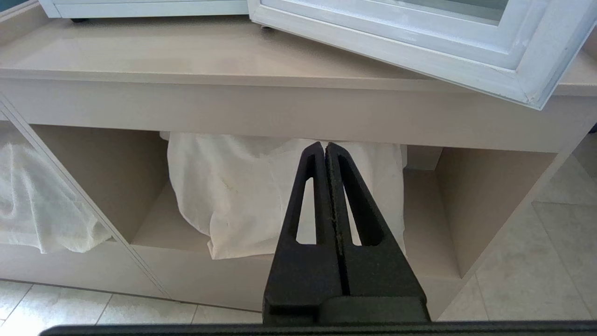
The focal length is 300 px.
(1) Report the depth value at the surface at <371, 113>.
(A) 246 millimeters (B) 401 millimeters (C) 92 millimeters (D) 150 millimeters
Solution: B
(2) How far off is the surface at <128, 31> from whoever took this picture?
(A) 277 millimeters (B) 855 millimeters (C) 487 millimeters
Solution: C
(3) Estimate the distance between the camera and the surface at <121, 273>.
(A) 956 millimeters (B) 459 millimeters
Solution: A
